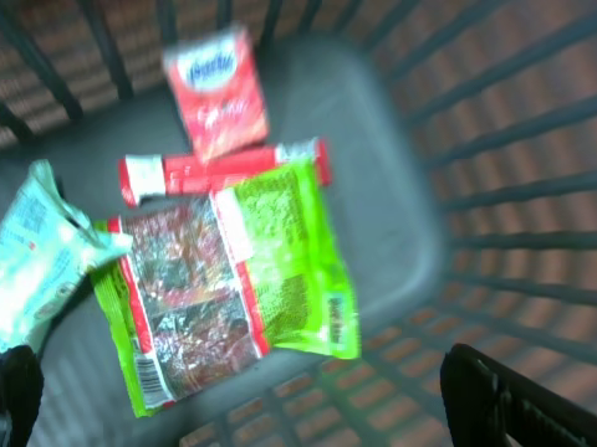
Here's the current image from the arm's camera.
The green packet: nearer than 0.08 metres to the end effector's fingertips? Answer yes or no. Answer: No
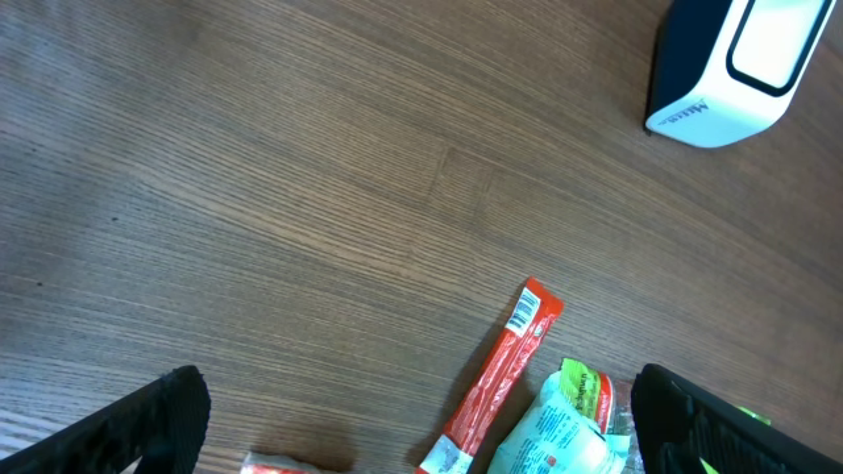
The red stick pack: nearer than 0.3 metres to the end effector's fingertips? Answer yes or no. Answer: Yes
